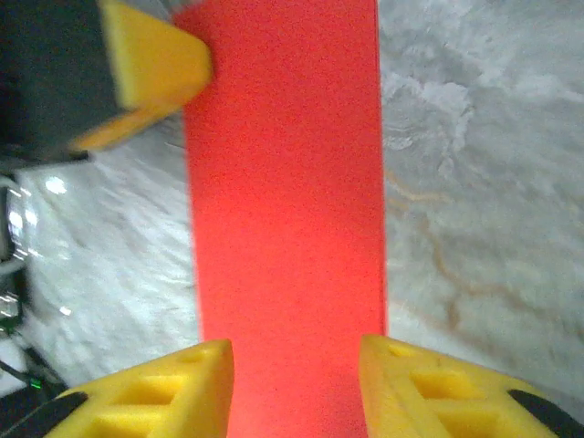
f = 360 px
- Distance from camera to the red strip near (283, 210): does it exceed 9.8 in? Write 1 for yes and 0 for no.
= 0
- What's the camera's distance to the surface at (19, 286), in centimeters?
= 41.0
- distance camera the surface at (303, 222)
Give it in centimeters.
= 12.8
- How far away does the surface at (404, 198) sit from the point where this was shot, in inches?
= 4.0
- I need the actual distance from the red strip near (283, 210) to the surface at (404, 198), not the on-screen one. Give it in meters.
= 0.048
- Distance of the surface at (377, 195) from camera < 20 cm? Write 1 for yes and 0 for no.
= 1
